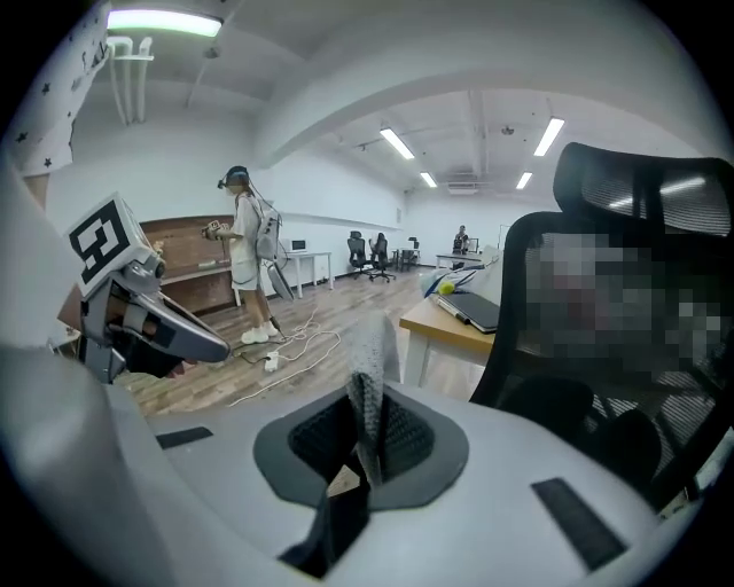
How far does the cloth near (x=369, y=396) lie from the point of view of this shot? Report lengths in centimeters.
approx. 8.3 centimeters
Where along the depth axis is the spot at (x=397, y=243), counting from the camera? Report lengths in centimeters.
approx. 587.4 centimeters
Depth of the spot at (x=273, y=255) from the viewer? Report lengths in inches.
approx. 51.4 inches
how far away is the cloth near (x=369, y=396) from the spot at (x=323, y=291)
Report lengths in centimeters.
approx. 324.4 centimeters
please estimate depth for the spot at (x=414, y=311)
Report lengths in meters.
approx. 0.442 meters
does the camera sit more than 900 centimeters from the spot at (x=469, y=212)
no
